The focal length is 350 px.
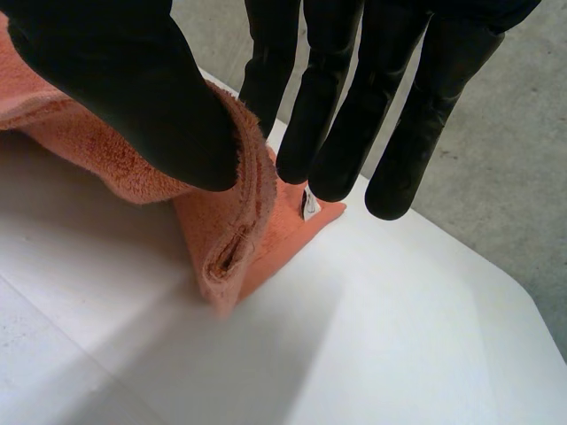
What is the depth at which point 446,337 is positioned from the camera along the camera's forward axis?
31.2cm

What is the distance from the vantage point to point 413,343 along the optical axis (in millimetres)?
280

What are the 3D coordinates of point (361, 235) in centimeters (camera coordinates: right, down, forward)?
(9.4, 2.9, 40.3)

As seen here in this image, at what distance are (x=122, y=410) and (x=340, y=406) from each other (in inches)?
4.65

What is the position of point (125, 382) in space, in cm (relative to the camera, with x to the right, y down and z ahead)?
(-6.8, 7.6, 15.2)

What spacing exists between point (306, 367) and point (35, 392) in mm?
135

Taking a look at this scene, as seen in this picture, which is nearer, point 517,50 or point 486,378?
point 486,378

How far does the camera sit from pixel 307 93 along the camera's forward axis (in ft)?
0.46

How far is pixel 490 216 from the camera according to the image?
0.58m

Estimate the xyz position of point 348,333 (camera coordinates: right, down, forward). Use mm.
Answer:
(49, 90, 252)

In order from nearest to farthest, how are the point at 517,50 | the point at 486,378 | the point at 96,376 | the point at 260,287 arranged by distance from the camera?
the point at 96,376 < the point at 260,287 < the point at 486,378 < the point at 517,50

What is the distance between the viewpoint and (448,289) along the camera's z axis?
399 millimetres

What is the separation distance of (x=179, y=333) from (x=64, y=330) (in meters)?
0.05

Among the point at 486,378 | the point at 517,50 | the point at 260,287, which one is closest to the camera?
the point at 260,287

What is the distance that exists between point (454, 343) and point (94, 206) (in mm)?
316

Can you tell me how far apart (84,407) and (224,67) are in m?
0.65

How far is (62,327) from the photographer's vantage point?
15.7 centimetres

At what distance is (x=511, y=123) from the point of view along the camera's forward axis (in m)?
0.53

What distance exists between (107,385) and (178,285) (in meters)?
0.07

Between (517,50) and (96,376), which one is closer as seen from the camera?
(96,376)

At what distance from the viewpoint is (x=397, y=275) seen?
1.190 ft

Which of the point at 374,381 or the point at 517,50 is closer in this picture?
the point at 374,381

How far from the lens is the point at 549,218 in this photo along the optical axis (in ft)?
1.79
